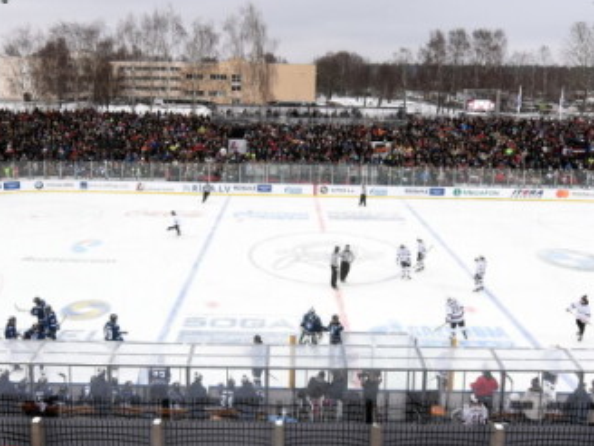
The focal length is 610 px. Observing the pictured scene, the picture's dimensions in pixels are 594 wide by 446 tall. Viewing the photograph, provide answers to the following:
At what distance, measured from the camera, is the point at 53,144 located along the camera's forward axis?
114ft

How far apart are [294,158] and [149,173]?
869 centimetres

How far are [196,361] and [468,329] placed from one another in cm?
859

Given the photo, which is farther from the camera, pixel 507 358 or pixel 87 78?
pixel 87 78

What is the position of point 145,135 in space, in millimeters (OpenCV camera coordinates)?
(-9488, -5530, 37378)

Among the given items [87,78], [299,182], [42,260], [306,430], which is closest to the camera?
[306,430]

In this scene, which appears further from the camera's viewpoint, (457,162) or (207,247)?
(457,162)

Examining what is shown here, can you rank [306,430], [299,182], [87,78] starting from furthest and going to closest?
[87,78] → [299,182] → [306,430]

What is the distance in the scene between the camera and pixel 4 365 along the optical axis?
8.54 metres

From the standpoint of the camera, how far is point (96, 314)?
15.2m

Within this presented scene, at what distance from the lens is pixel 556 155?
36.0 meters

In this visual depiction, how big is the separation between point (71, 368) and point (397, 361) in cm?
455

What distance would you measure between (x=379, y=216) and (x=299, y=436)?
63.2ft

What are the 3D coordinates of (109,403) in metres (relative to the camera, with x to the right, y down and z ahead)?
(-2.65, 2.51, 8.68)

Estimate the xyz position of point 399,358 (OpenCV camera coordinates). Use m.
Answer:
(1.43, 1.89, 8.90)

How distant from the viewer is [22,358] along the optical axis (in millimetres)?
8610

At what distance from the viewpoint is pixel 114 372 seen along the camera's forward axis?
8.53 m

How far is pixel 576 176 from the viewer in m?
31.8

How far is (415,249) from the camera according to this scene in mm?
22337

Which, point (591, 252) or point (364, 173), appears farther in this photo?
point (364, 173)

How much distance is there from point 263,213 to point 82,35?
2347 inches

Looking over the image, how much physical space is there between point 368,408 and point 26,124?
114ft

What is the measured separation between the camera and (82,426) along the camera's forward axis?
28.3 feet
